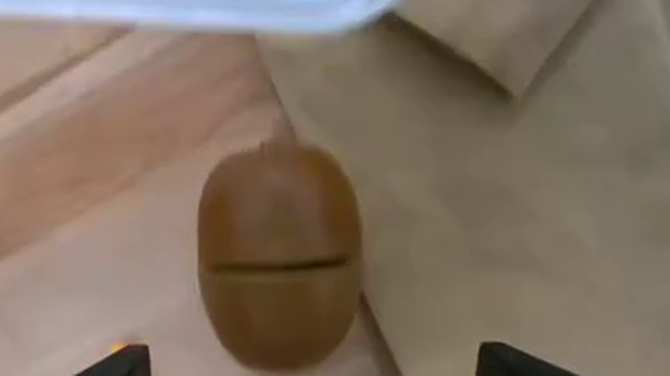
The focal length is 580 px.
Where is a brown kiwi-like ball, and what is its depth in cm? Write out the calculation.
Pixel: (279, 254)
Opposite edges: (199, 252), (360, 252)
Size in pixels = 360 - 199 = 161 px
Physical size ≈ 4.5 cm
Distance = focal length × physical size / size in pixels = 580 × 4.5 / 161 = 16.2 cm
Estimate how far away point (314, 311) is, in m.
0.16
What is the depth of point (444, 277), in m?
0.18
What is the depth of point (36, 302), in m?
0.21
